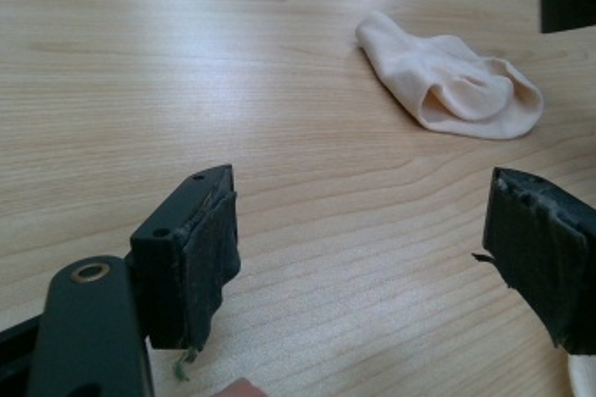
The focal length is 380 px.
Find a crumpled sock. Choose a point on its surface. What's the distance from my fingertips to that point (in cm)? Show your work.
Where the fingertips would meet: at (356, 211), depth ≈ 11.4 cm
Crumpled sock: at (456, 85), depth ≈ 21.2 cm
Ahead = object depth - fingertip depth = 21.2 - 11.4 = 9.8 cm
Right of the fingertips ≈ 6.4 cm
Down from the fingertips ≈ -6.4 cm
Distance = √(ahead² + right² + down²) = √(9.8² + 6.4² + (-6.4)²) = 13.3 cm
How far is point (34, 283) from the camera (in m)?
0.10
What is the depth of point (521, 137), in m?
0.22
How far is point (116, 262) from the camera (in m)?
0.07
